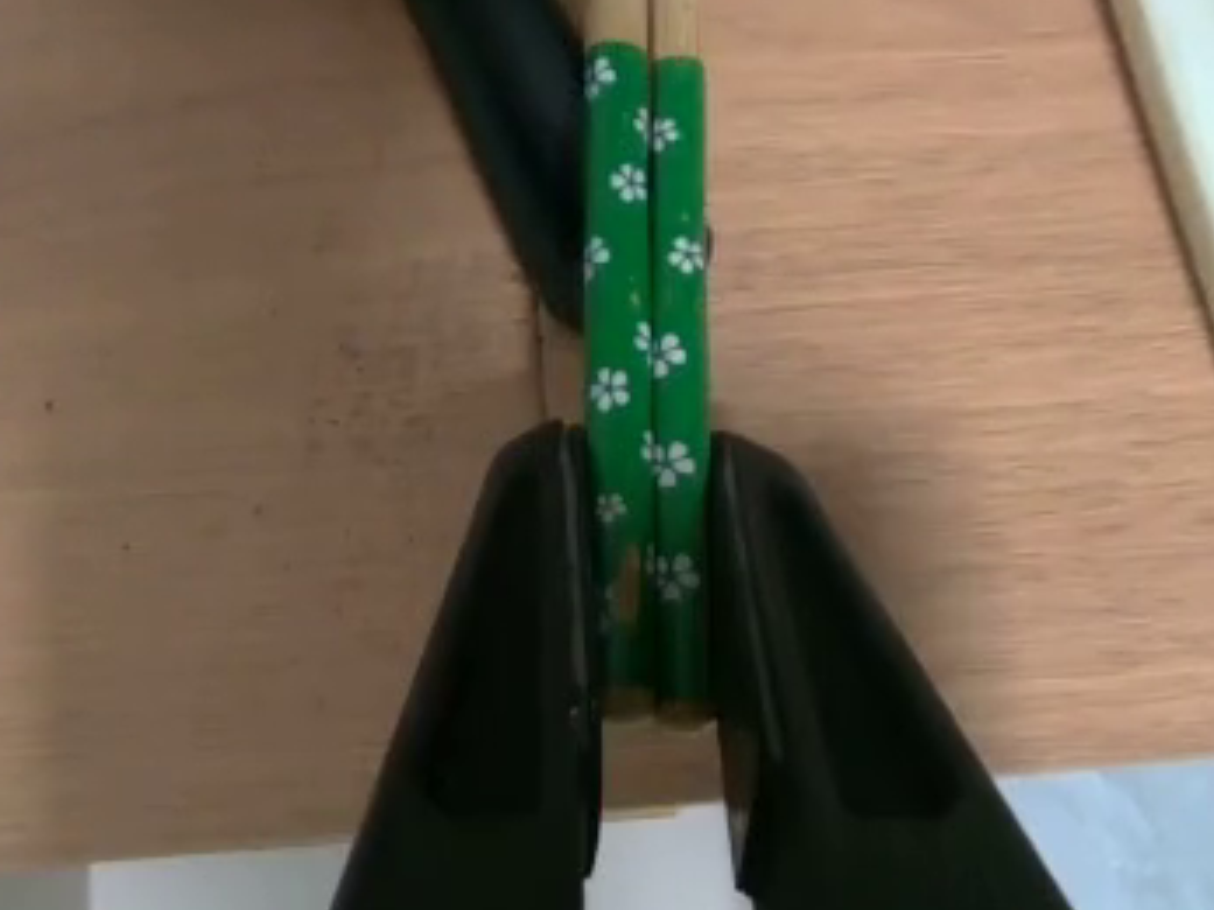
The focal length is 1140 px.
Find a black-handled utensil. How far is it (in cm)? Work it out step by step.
Pixel: (460, 47)
Edges: (447, 106), (578, 46)
Span in pixels = √((578 − 447)² + (106 − 46)²) = 144 px
Physical span ≈ 1.7 cm
Depth = focal length × physical span / span in pixels = 1140 × 1.7 / 144 = 13.5 cm
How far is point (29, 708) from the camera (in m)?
0.123
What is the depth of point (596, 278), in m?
0.117
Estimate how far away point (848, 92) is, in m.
0.143
